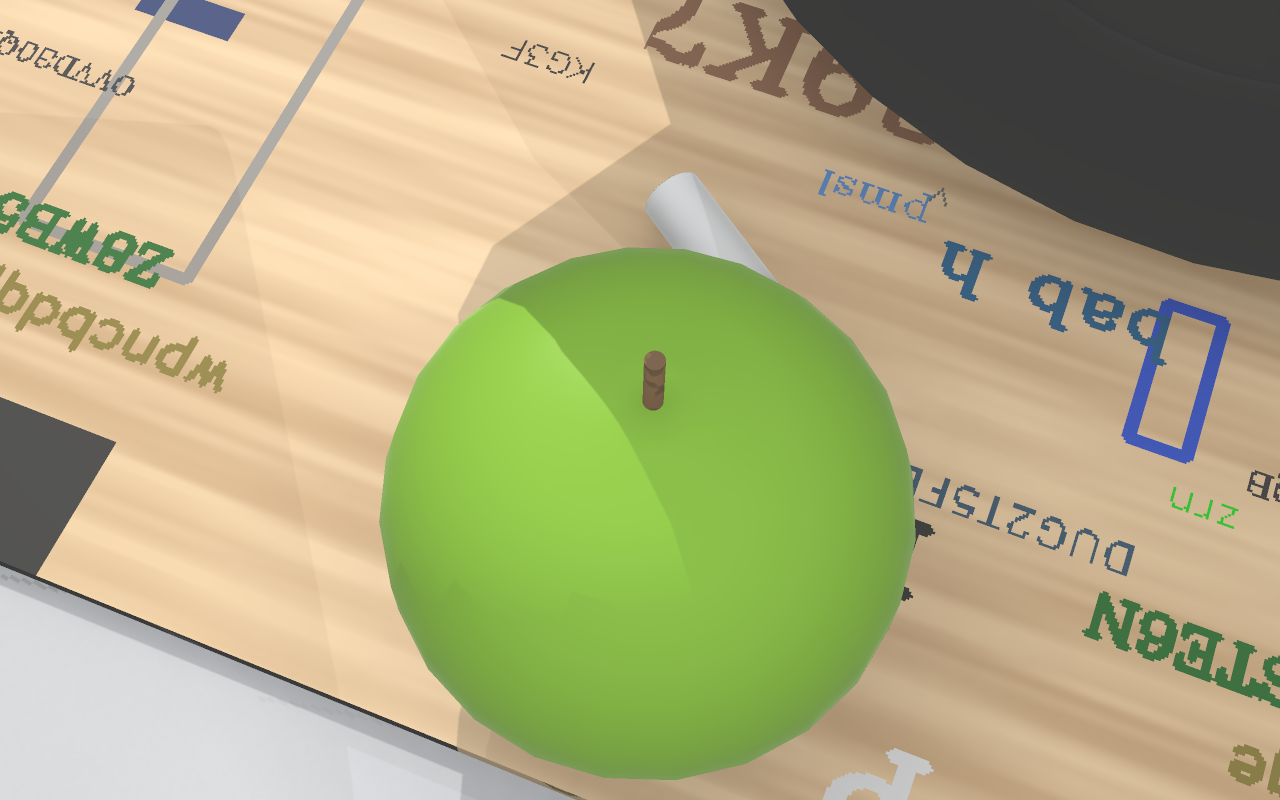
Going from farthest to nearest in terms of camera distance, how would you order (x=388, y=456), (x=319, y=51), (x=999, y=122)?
1. (x=319, y=51)
2. (x=999, y=122)
3. (x=388, y=456)

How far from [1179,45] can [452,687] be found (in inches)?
7.08

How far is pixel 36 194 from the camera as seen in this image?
0.951 feet

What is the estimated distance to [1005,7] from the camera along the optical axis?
0.986 feet

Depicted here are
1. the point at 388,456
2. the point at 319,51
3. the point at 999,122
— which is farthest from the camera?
the point at 319,51

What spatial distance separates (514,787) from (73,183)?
13.1 cm

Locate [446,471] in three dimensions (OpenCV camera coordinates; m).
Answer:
(-0.023, 0.009, 0.204)

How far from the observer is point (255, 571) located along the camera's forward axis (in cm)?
25.9

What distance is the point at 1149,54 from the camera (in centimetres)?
30.1

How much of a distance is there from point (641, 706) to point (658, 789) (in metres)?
0.049

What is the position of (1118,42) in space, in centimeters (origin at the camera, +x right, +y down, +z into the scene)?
(8.6, -6.4, 30.2)

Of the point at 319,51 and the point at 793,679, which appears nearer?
the point at 793,679

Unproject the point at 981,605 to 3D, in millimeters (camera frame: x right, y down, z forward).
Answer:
(52, 32, 258)

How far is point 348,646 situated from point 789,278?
9.5cm

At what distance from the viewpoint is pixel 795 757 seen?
247 mm

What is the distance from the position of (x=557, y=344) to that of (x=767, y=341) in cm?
2.6

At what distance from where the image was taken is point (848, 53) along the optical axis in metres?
0.288

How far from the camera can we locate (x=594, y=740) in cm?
20.6

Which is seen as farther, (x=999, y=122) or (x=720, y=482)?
(x=999, y=122)

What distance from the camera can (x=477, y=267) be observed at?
0.284 meters

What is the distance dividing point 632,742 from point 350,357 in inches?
3.85

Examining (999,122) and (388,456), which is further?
(999,122)

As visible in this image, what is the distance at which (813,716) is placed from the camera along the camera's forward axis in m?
0.214
